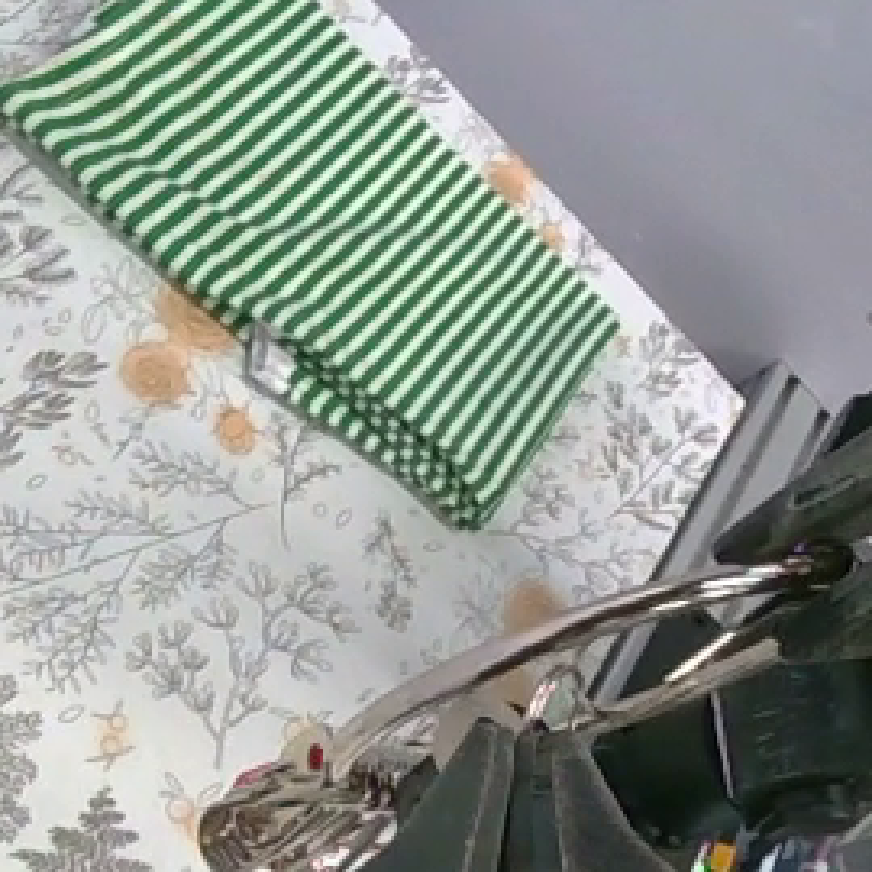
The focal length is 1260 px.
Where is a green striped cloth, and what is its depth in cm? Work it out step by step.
Pixel: (218, 114)
Edge pixels: (111, 6), (545, 440)
Apparent size = √((545 − 111)² + (440 − 6)²) = 614 px
Actual size ≈ 26.8 cm
Depth = focal length × actual size ÷ apparent size = 1260 × 26.8 ÷ 614 = 55.0 cm
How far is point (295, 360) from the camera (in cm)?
54.0
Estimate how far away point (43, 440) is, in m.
0.469
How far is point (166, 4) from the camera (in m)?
0.559
